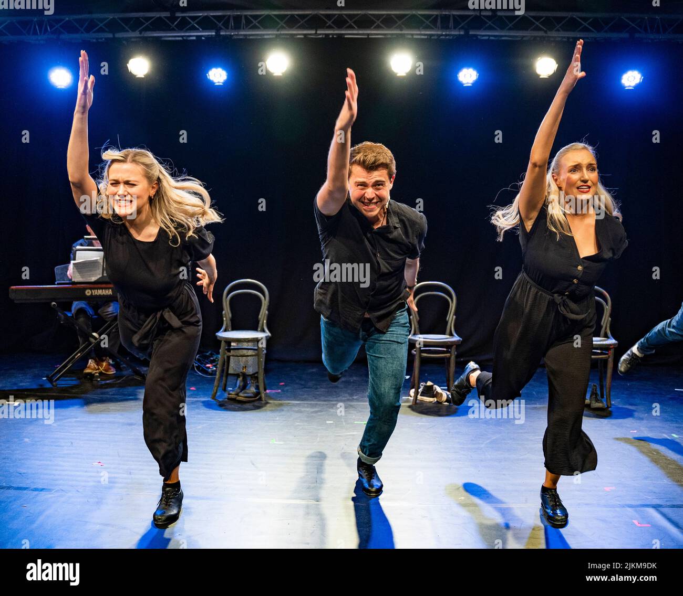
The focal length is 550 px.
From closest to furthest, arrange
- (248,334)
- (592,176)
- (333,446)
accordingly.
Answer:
(592,176) < (333,446) < (248,334)

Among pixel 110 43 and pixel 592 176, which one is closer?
pixel 592 176

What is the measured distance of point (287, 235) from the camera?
21.2 ft

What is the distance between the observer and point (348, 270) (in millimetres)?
2504

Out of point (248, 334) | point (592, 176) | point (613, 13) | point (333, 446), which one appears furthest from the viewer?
point (613, 13)

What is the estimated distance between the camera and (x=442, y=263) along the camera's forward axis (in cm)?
642

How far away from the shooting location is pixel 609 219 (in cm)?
251

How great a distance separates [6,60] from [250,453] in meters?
6.07

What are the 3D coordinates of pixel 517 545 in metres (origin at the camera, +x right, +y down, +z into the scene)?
(0.73, 1.03, 2.27)

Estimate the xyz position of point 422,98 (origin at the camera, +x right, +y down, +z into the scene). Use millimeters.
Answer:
(929, -2289, 6273)

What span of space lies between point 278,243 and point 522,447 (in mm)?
3827

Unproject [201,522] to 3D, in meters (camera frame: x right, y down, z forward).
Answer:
(-0.62, 1.00, 2.44)

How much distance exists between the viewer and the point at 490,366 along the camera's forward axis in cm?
639

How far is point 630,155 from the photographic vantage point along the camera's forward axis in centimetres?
632

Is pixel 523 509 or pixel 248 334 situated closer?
pixel 523 509

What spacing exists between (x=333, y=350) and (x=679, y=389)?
13.8 feet

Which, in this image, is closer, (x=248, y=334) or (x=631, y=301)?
(x=248, y=334)

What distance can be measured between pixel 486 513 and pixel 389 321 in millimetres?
1012

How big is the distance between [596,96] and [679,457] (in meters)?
4.43

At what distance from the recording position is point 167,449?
7.72ft

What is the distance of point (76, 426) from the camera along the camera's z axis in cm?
393

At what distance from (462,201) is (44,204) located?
5.10 meters

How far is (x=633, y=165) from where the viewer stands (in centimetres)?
633
